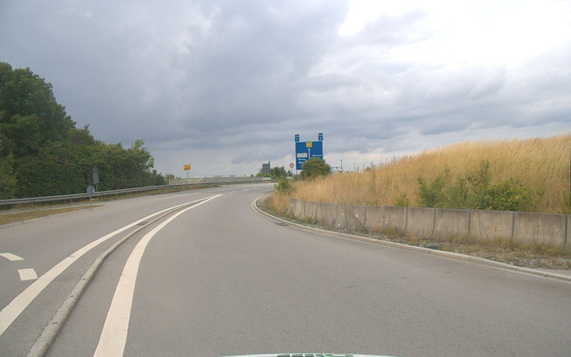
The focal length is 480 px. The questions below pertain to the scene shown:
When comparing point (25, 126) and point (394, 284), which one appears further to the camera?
point (25, 126)

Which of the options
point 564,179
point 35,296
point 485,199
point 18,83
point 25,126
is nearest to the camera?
point 35,296

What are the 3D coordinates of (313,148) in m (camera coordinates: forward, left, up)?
(61.77, -2.93, 3.35)

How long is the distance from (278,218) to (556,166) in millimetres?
10995

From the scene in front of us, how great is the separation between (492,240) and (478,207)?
95cm

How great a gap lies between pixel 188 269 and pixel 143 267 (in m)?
0.98

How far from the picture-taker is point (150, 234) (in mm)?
15094

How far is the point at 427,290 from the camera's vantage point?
21.7 feet

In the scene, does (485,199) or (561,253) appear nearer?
(561,253)

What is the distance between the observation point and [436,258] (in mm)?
9245

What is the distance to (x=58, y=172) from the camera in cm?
4470

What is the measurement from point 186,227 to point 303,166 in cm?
3630

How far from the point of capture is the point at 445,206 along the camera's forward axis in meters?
12.8

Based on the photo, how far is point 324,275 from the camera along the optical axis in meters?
7.67

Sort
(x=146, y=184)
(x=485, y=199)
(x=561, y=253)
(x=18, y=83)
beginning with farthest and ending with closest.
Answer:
1. (x=146, y=184)
2. (x=18, y=83)
3. (x=485, y=199)
4. (x=561, y=253)

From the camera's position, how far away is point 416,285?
6.86 metres

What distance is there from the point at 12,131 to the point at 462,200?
45.3 meters

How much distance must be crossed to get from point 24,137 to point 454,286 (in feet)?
159

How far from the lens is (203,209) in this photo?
28.5 metres

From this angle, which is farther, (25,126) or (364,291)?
(25,126)

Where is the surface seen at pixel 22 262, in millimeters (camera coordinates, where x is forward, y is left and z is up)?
(9793, 5458, -1692)

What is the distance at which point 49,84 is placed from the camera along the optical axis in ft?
168

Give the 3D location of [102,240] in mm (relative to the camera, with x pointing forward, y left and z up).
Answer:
(13814, 5388, -1773)
